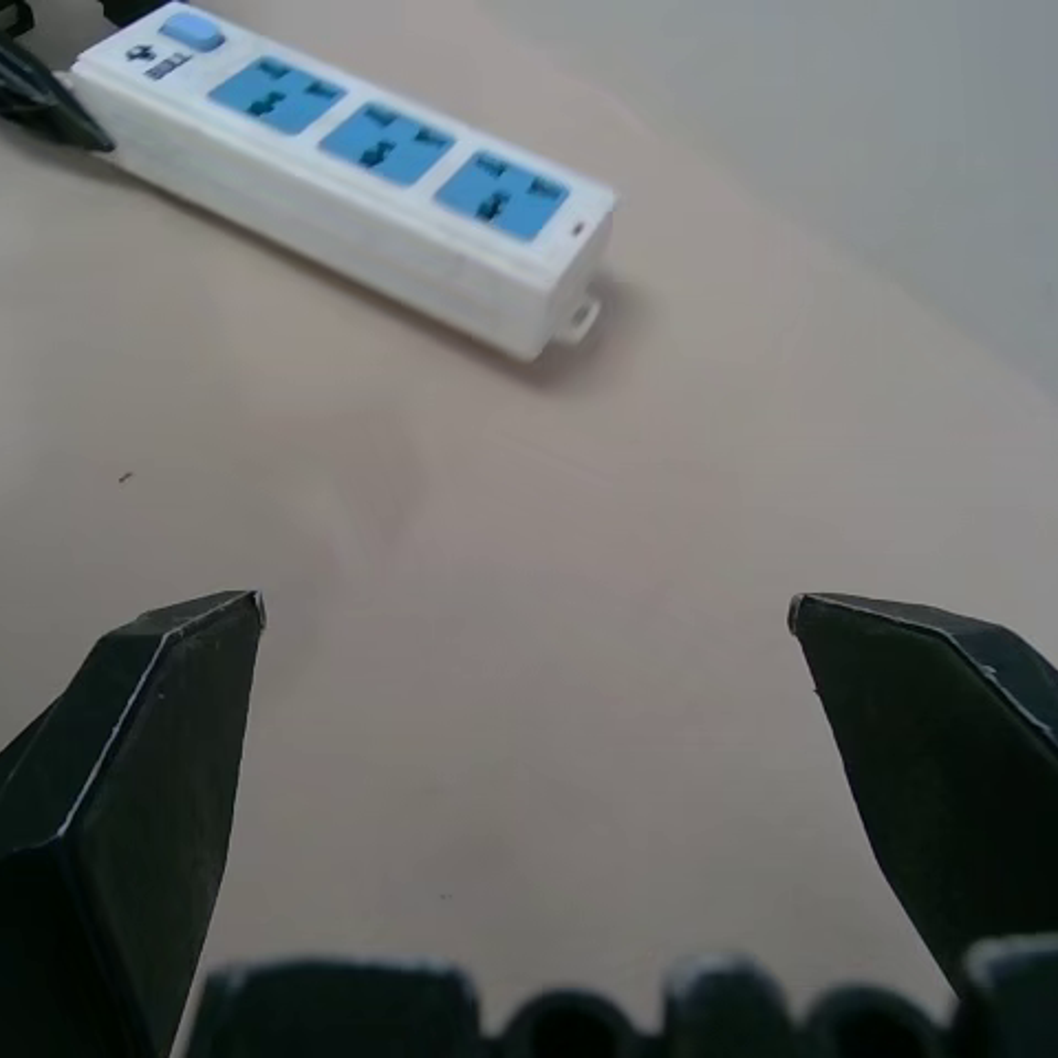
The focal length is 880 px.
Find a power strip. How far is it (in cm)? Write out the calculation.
Position in the image: (479, 232)
Edge pixels: (93, 48), (586, 284)
Size in pixels = sqrt((586 - 93)**2 + (284 - 48)**2) = 547 px
Actual size ~ 17.8 cm
Depth = focal length * actual size / size in pixels = 880 * 17.8 / 547 = 28.6 cm
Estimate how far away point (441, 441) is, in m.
0.27
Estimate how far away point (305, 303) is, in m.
0.29
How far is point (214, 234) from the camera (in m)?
0.30
